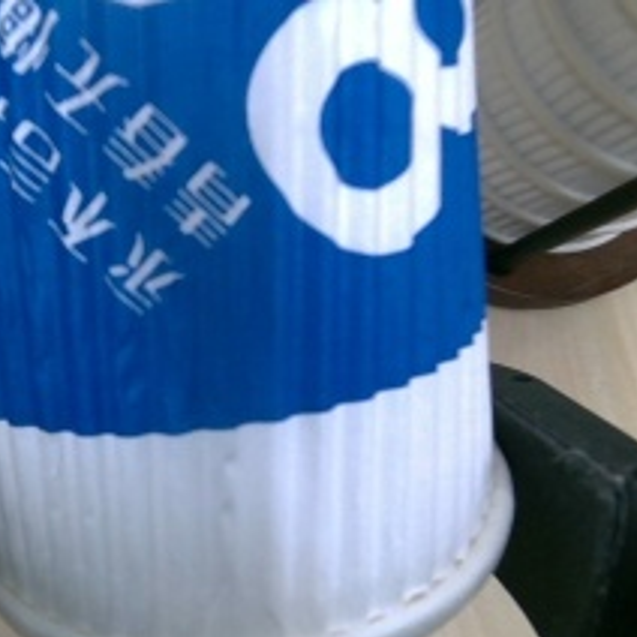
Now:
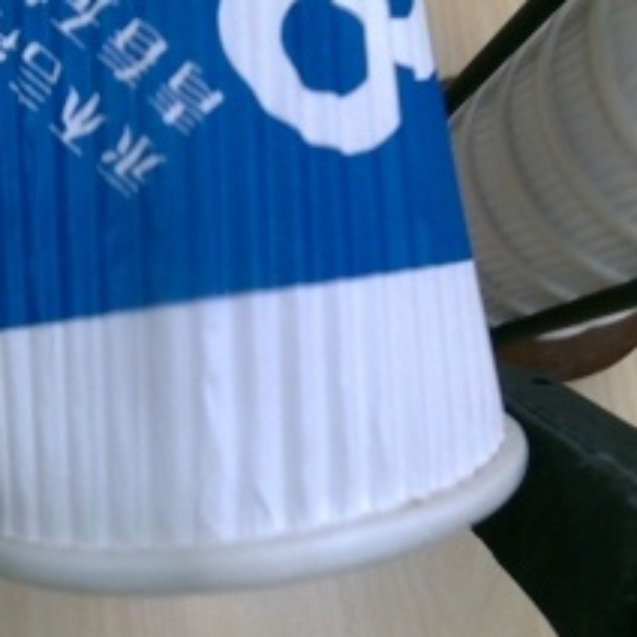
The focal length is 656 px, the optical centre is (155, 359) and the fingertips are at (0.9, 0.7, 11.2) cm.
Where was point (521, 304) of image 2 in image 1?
[535, 216]
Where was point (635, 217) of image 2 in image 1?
out of view
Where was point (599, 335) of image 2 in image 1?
[628, 240]
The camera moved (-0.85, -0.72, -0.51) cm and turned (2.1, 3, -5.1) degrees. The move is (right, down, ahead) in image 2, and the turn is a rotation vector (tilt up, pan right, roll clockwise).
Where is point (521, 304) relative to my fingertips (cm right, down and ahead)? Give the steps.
Same point in image 1: (535, 216)
Lens distortion: small
Corrected for the turn = (535, 216) rotated by (-2.1, -3, 5.1) degrees = (498, 276)
Parallax in y = 276 − 304 = -28 px
Pixels from centre = 276 − 359 = -83 px
Depth = (focal length × move down − pixels from centre × move ahead) / parallax = (656 × (-0.72) − (-83) × (-0.51)) / (-28) = (-472.32 − 42.33) / (-28) = -514.65 / (-28) = 18.4 cm
Right of the camera = (x − centre x) × depth / focal length = (521 − 155) × 18.4 / 656 = 10.3 cm
Down from the camera = (y − centre y) × depth / focal length = (304 − 359) × 18.4 / 656 = -1.5 cm
From the fingertips = (right, down, depth) − fingertips = (10.3, -1.5, 18.4) − (0.9, 0.7, 11.2) = (9.4, -2.2, 7.2) cm
Would closing now pinch that exact spot? no
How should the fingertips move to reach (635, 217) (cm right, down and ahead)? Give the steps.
Same point in image 1: out of view, so can't triangulate
Estimated depth ≈ 13.5 cm
Right of the camera = (x − centre x) × depth / focal length = (635 − 155) × 13.5 / 656 = 9.9 cm
Down from the camera = (y − centre y) × depth / focal length = (217 − 359) × 13.5 / 656 = -2.9 cm
From the fingertips = (right, down, depth) − fingertips = (9.9, -2.9, 13.5) − (0.9, 0.7, 11.2) = (9.0, -3.6, 2.3) cm
Would closing now pinch that exact spot? no
